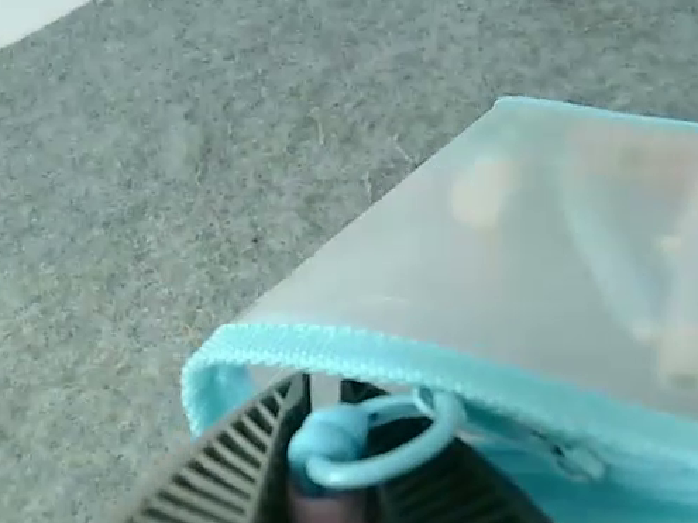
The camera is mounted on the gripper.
Prompt: Depth estimate for the surface at [54, 312], please.
[A] 49.0 centimetres
[B] 78.9 centimetres
[C] 30.5 centimetres
[D] 127.1 centimetres
Response: C

Prompt: please estimate depth for the surface at [591, 81]
[A] 15.9 centimetres
[B] 9.6 centimetres
[C] 26.4 centimetres
[D] 43.9 centimetres
Response: C

Prompt: Can you tell if the surface at [632, 10] is closer to the camera than the surface at [136, 30]?
[A] No
[B] Yes
Response: B

Prompt: Camera-to-surface at [535, 81] range?
[A] 27.3 centimetres
[B] 39.9 centimetres
Response: A

Prompt: The surface at [546, 52] or the surface at [286, 463], which one's closer?
[A] the surface at [286, 463]
[B] the surface at [546, 52]
Response: A

Prompt: I want to know how far the surface at [136, 30] is from the surface at [546, 52].
[A] 45.9 centimetres
[B] 22.8 centimetres
Response: B

